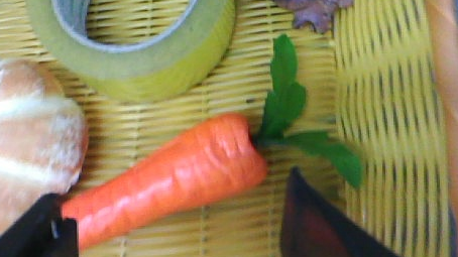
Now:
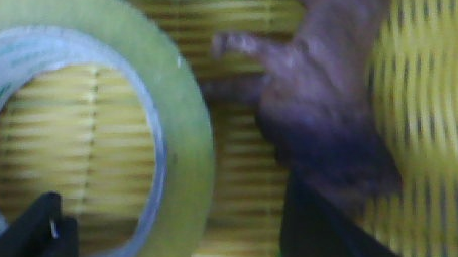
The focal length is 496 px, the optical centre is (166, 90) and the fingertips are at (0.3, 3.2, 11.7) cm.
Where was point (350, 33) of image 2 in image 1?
out of view
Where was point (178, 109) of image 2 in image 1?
out of view
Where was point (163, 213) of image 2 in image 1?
out of view
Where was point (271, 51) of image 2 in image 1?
out of view
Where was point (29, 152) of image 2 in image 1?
[111, 19]
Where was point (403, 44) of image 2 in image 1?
out of view
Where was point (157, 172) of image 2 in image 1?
out of view
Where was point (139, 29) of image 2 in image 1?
out of view
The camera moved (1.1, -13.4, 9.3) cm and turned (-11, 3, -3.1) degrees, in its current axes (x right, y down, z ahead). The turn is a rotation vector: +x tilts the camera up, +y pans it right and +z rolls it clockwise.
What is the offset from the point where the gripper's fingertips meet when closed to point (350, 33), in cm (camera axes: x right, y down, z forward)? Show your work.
Same point in image 1: out of view, so can't triangulate
Depth ≈ 18.1 cm
Right of the camera = (x - centre x) × depth / focal length = (350 - 166) × 18.1 / 496 = 6.7 cm
Down from the camera = (y - centre y) × depth / focal length = (33 - 90) × 18.1 / 496 = -2.1 cm
Offset = (right, down, depth) - fingertips = (6.7, -2.1, 18.1) - (0.3, 3.2, 11.7) = (6.4, -5.3, 6.4) cm
Between the fingers? no
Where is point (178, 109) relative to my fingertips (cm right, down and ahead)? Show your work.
Same point in image 1: out of view, so can't triangulate
Depth ≈ 15.3 cm
Right of the camera = (x - centre x) × depth / focal length = (178 - 166) × 15.3 / 496 = 0.4 cm
Down from the camera = (y - centre y) × depth / focal length = (109 - 90) × 15.3 / 496 = 0.6 cm
Offset = (right, down, depth) - fingertips = (0.4, 0.6, 15.3) - (0.3, 3.2, 11.7) = (0.1, -2.6, 3.6) cm
Between the fingers? no
